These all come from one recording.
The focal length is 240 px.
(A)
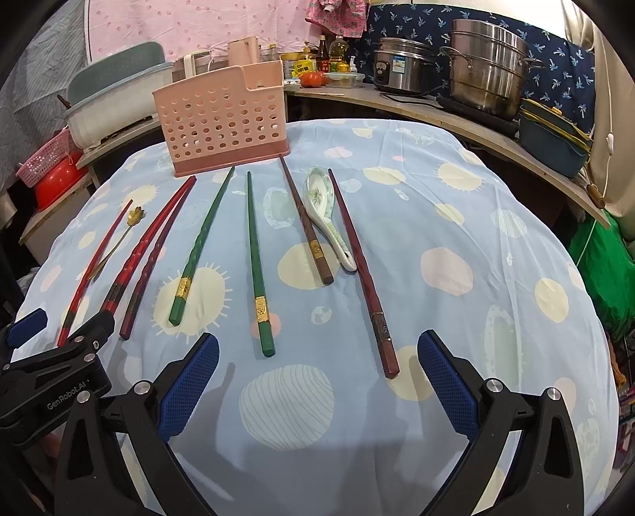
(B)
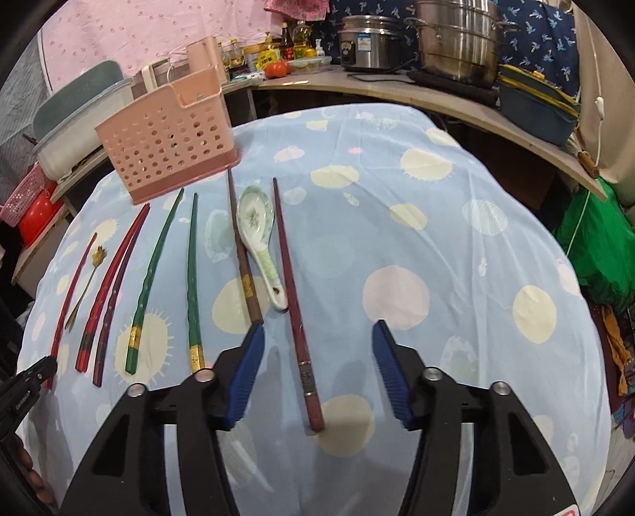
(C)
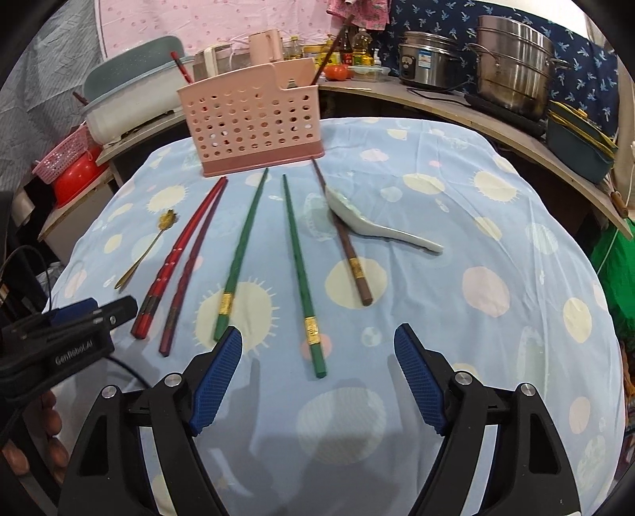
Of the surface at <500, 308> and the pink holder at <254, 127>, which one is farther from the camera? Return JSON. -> {"value": "pink holder at <254, 127>"}
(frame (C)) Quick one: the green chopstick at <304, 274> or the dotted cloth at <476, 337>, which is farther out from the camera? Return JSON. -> {"value": "green chopstick"}
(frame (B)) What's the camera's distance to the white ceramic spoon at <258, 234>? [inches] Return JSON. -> {"value_in": 7.7}
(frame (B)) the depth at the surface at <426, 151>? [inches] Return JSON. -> {"value_in": 10.2}
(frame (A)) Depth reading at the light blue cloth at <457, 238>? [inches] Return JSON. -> {"value_in": 7.6}
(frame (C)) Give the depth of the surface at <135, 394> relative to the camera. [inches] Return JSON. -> {"value_in": 2.4}
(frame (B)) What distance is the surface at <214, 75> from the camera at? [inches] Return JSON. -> {"value_in": 9.1}
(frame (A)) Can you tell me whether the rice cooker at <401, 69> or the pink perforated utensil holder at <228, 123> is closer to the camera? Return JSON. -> {"value": "pink perforated utensil holder"}
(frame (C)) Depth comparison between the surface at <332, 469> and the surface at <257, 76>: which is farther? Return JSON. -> {"value": "surface at <257, 76>"}
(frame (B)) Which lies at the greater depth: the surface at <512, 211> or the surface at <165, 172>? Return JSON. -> {"value": "surface at <165, 172>"}
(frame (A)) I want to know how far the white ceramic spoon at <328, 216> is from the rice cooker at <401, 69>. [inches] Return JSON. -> {"value_in": 35.6}
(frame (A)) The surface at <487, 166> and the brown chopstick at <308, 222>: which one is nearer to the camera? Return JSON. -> {"value": "brown chopstick at <308, 222>"}
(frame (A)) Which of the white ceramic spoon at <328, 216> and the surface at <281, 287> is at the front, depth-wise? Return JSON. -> {"value": "surface at <281, 287>"}
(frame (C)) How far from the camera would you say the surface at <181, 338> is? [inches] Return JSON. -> {"value_in": 6.1}
